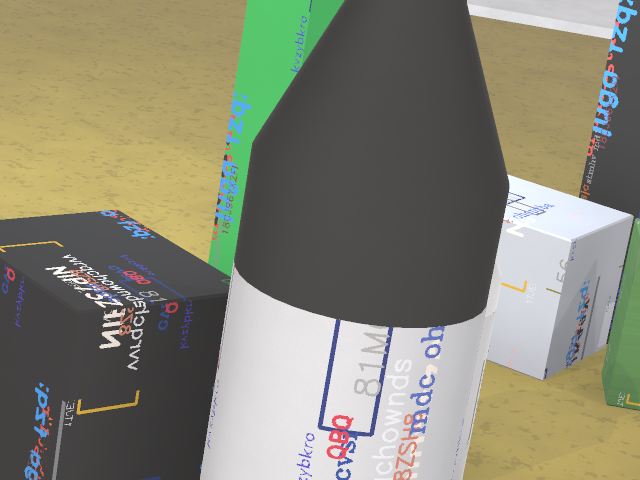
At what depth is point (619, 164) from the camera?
1017 mm

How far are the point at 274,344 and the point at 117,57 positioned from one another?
2.866 feet

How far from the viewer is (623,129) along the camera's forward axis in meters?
1.013

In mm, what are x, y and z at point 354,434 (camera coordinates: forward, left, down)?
(585, -10, 55)

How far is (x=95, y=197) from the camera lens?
1.130m

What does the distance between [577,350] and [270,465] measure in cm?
42.9

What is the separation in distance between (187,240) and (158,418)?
44.8cm

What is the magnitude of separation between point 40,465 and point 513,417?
0.342m

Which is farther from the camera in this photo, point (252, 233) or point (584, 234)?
point (584, 234)

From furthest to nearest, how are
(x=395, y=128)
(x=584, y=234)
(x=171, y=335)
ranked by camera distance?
(x=584, y=234) → (x=171, y=335) → (x=395, y=128)

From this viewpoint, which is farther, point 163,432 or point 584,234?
point 584,234

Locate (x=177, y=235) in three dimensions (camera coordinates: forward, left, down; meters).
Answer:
(1.091, 0.076, -0.002)

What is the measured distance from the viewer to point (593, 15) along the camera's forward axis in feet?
5.946

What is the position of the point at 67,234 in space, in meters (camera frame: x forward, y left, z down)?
(0.671, 0.082, -0.002)

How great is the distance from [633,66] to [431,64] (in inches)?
17.89

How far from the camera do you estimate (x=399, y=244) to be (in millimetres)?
567

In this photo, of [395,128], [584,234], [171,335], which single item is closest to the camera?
[395,128]

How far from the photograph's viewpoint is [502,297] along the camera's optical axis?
3.203 feet

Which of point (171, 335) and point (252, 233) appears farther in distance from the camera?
point (171, 335)

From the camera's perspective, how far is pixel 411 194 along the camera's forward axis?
0.564m

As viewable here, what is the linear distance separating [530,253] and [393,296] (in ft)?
1.310

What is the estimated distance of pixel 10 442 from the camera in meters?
0.643

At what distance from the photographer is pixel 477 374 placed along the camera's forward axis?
825mm
